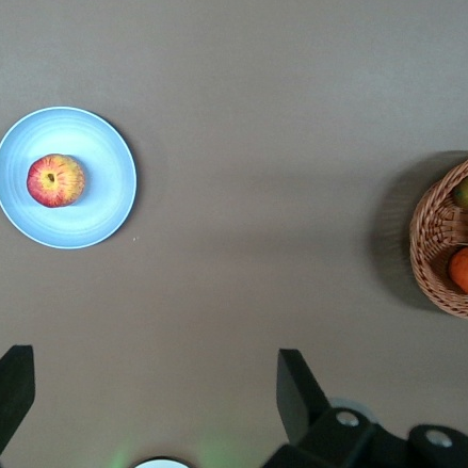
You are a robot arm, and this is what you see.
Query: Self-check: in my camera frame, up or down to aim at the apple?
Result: up
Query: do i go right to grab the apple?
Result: no
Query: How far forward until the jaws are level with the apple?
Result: 0.378 m
